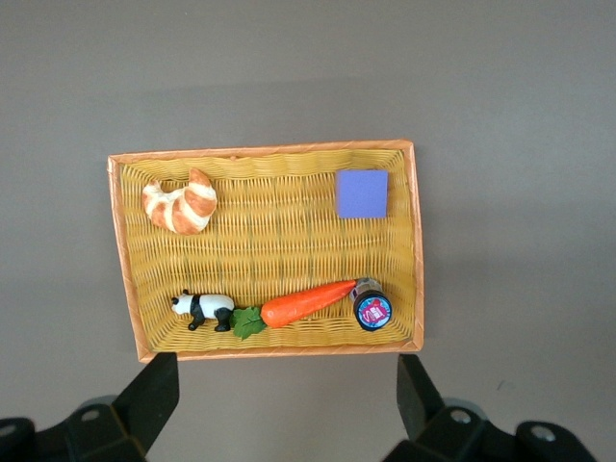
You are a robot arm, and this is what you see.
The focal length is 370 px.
claw tip to the basket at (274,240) distance = 39.0 centimetres
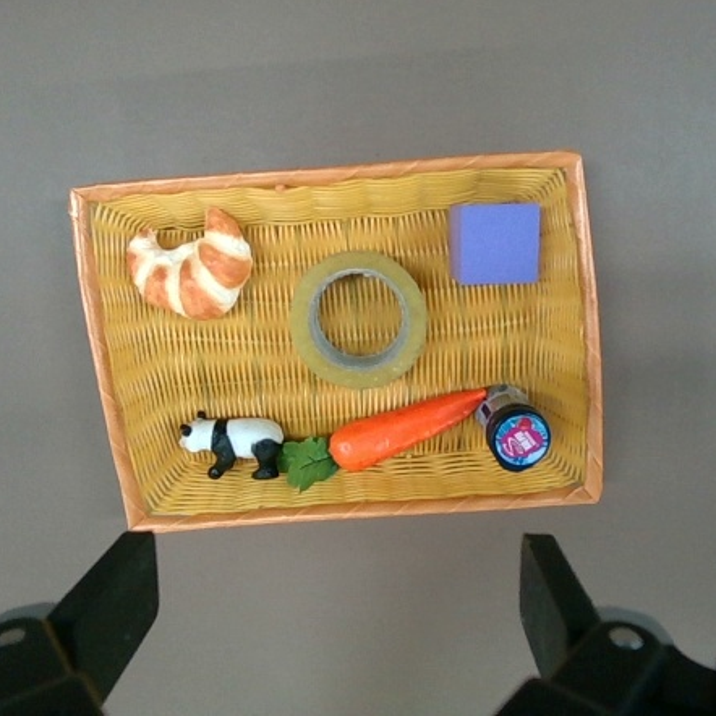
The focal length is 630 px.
claw tip to the tape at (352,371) distance = 34.7 centimetres
